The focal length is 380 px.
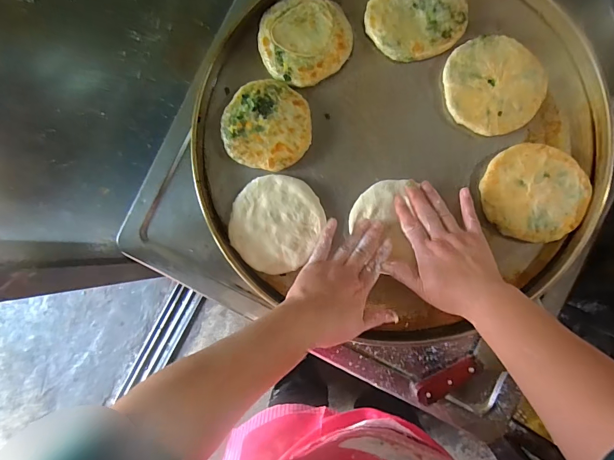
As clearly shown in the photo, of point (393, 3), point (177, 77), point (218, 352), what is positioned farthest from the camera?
point (177, 77)

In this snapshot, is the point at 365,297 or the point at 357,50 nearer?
the point at 365,297

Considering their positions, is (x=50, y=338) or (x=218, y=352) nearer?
(x=218, y=352)

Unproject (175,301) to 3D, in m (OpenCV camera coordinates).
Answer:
(-0.434, 0.237, 1.256)

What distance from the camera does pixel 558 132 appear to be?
0.494 meters

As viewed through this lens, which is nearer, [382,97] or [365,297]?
[365,297]

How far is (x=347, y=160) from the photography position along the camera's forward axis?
20.66 inches

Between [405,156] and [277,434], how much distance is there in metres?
0.525

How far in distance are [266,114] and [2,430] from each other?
1420mm

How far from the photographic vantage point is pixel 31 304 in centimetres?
129.3

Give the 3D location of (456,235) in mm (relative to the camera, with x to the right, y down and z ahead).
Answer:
(178, 7, 454)

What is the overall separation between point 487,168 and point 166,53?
1.586 feet

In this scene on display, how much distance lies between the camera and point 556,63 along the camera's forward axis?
507 millimetres

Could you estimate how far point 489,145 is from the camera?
1.632ft

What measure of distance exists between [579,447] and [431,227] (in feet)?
0.809

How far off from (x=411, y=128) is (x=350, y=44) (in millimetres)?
141

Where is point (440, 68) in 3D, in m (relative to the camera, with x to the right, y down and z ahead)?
(0.178, -0.215, 0.506)

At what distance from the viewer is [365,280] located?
0.456m

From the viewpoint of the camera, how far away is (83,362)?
1.261 meters

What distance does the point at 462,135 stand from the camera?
1.651ft

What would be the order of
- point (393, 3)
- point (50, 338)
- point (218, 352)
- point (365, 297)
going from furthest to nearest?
point (50, 338) → point (393, 3) → point (365, 297) → point (218, 352)

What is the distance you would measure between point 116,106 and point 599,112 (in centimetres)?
63.6

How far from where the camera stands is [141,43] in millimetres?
501
